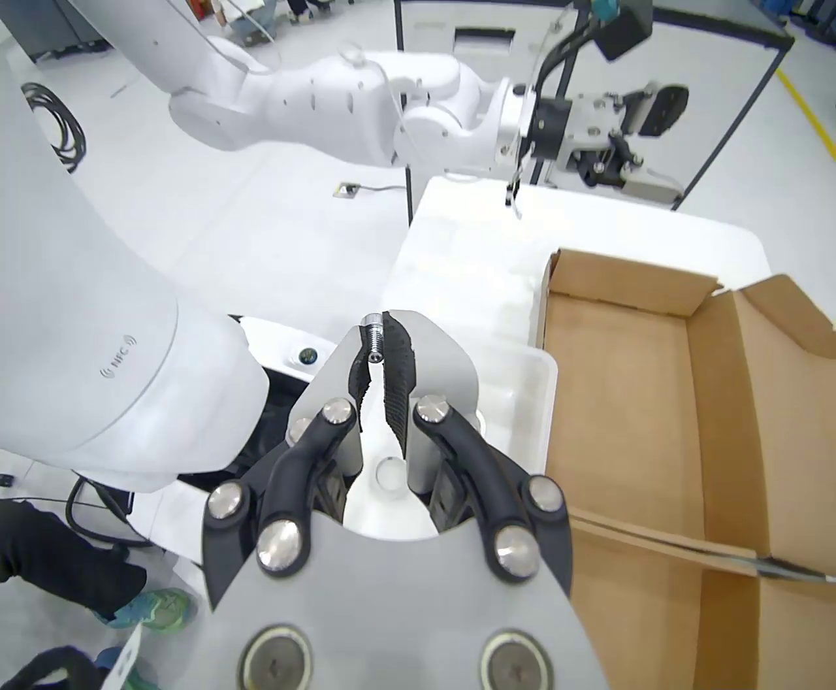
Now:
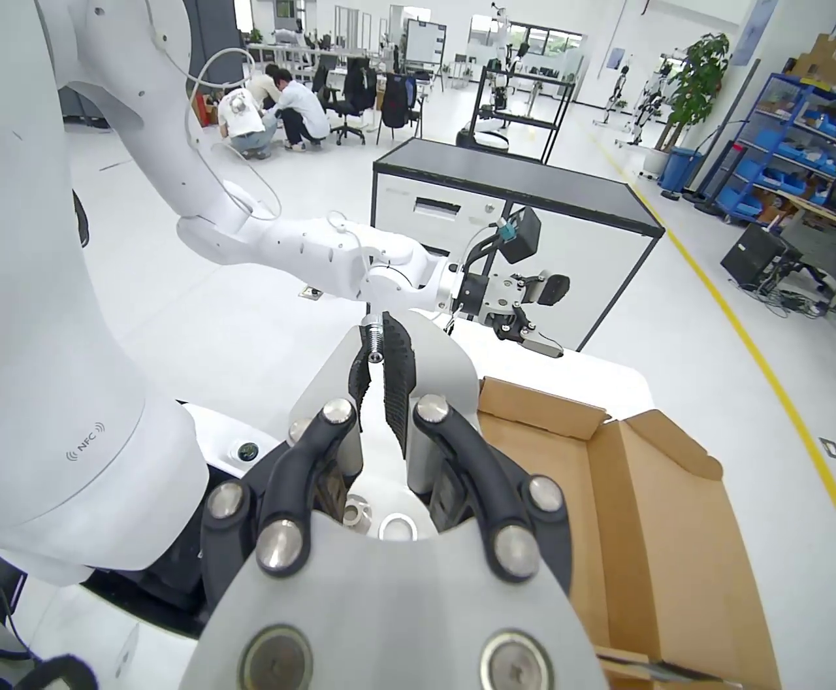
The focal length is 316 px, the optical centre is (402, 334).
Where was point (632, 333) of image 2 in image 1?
[727, 197]
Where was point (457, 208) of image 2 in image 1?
[511, 34]
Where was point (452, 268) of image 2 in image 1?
[518, 90]
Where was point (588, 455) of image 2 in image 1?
[688, 335]
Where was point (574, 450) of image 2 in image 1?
[670, 330]
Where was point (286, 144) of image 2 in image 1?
[291, 17]
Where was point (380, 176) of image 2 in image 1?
[404, 7]
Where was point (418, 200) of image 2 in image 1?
[457, 32]
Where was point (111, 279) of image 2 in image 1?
[152, 208]
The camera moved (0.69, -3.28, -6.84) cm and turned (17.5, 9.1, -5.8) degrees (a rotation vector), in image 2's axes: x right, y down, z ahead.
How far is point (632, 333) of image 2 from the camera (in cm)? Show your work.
Match in image 1: (727, 197)
Lens distortion: too large to triangulate
Estimated depth ≈ 188.5 cm
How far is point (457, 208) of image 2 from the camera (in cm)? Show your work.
Match in image 1: (511, 34)
Lens distortion: too large to triangulate
Estimated depth ≈ 79.4 cm
